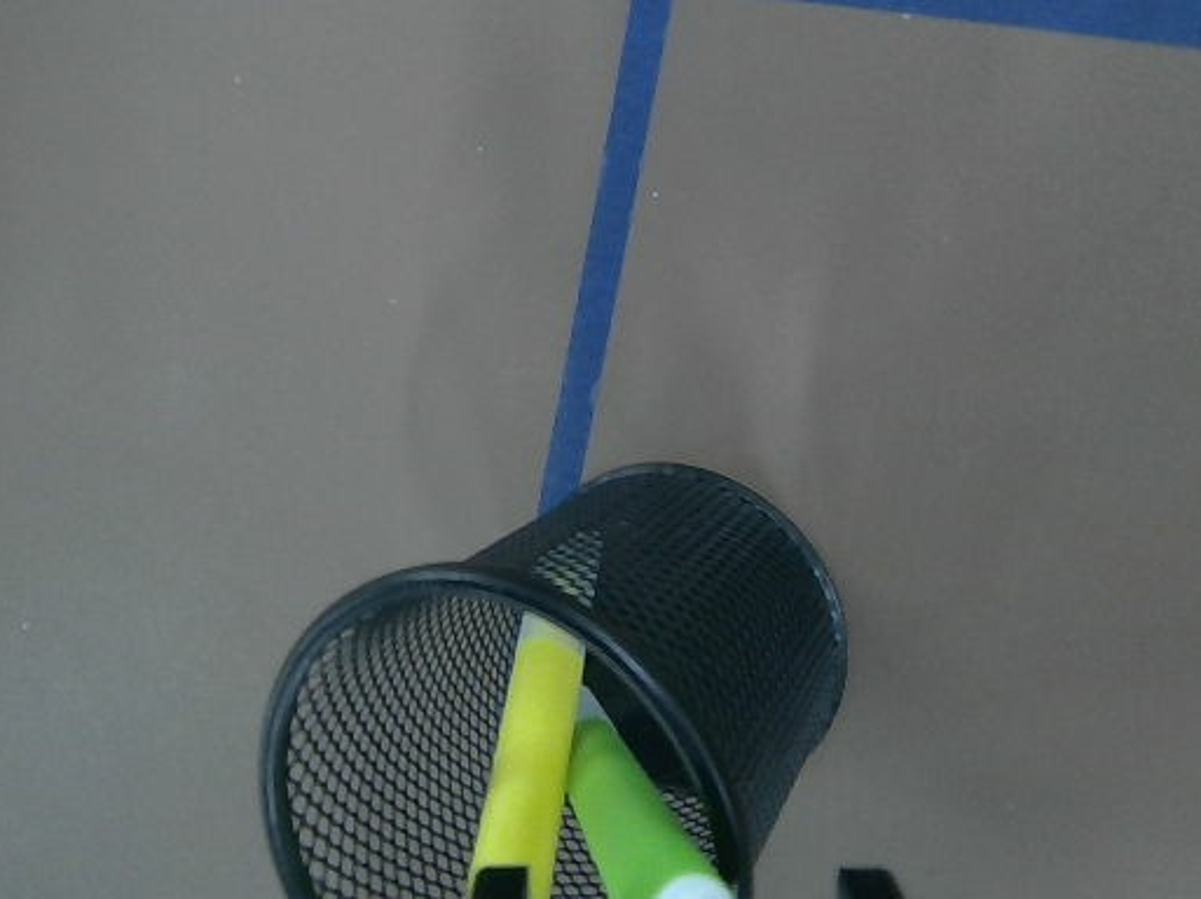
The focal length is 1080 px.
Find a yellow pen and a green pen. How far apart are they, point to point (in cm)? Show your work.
Yellow pen: pixel (523, 762), depth ≈ 19.2 cm
Green pen: pixel (623, 815), depth ≈ 18.1 cm
Gap across the image ≈ 1.8 cm
Depth gap = 19.2 - 18.1 = 1.1 cm
Distance = √(gap across the image² + depth gap²) = √(1.8² + 1.1²) = 2.1 cm
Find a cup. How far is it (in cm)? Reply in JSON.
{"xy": [752, 595], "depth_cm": 21.3}
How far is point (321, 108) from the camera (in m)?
0.290
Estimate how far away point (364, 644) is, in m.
0.205
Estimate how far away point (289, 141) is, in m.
0.295
